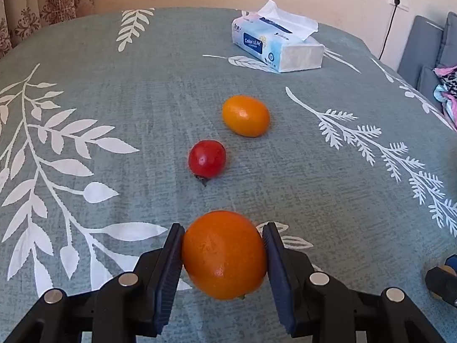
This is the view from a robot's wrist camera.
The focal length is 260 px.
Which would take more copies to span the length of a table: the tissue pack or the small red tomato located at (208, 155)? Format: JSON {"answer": "the small red tomato"}
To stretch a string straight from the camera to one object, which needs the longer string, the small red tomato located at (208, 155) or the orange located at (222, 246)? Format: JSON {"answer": "the small red tomato"}
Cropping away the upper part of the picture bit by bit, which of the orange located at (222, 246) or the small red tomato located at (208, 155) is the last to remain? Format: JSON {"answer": "the orange"}
